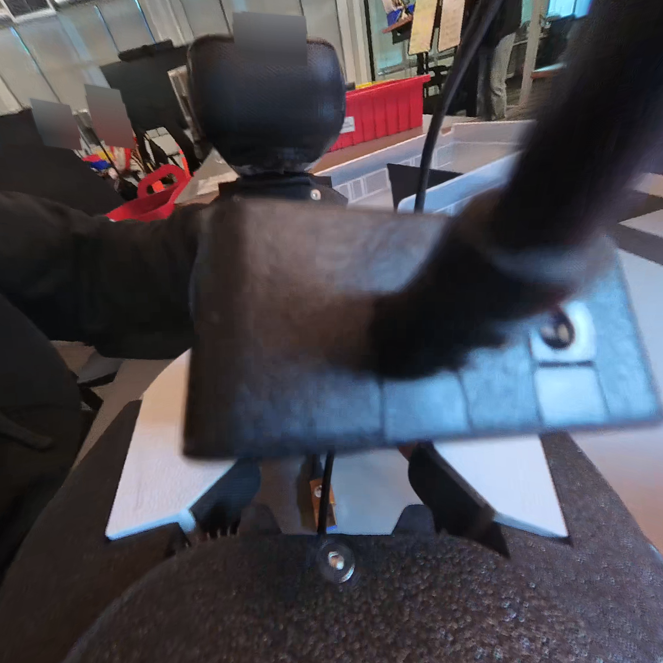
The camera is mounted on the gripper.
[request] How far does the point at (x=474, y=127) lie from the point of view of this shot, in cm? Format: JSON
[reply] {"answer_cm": 47.9}
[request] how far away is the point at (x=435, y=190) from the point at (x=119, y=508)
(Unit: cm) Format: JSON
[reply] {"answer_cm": 31.5}
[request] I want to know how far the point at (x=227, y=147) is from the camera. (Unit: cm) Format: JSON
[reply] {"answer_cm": 9.8}
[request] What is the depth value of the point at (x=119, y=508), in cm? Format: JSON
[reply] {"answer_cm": 6.0}
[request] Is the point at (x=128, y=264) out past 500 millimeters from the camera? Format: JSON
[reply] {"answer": false}
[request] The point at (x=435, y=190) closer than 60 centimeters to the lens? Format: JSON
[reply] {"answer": true}
